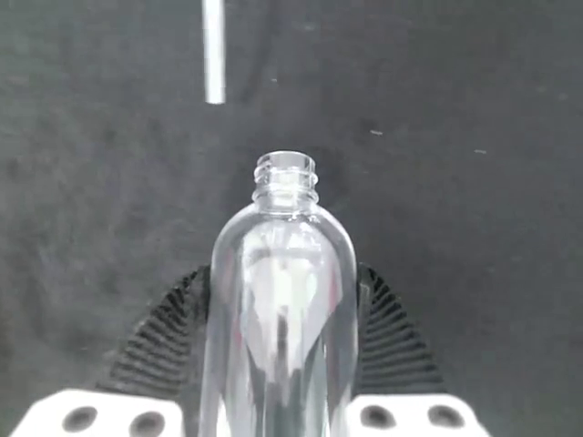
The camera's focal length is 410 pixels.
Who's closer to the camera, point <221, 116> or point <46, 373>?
point <221, 116>
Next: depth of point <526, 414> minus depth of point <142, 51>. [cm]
2.6 cm
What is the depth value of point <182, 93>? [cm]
14.3 cm
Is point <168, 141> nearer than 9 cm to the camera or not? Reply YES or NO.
NO
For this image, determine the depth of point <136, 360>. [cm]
9.0 cm
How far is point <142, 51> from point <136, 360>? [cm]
10.2 cm
